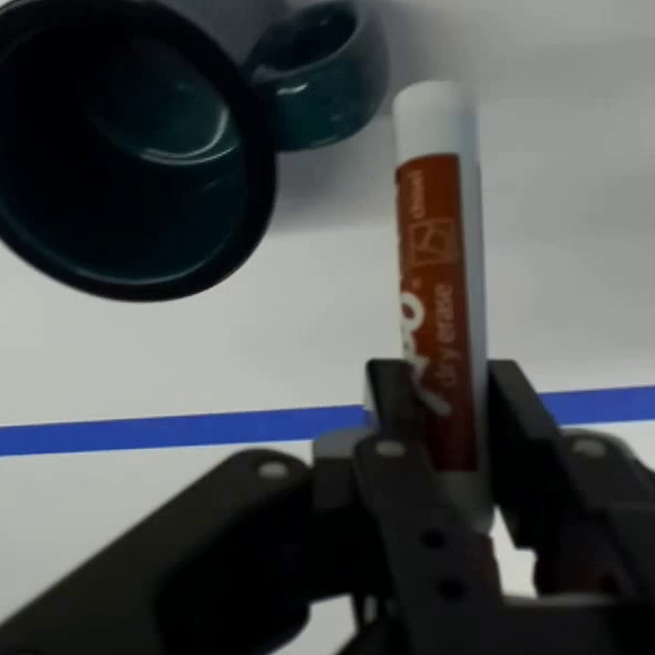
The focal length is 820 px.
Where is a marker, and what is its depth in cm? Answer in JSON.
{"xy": [434, 110], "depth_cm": 15.9}
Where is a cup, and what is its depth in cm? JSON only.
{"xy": [143, 79], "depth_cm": 31.4}
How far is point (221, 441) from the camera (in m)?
0.46
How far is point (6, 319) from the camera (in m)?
0.42
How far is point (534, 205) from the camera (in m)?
0.35
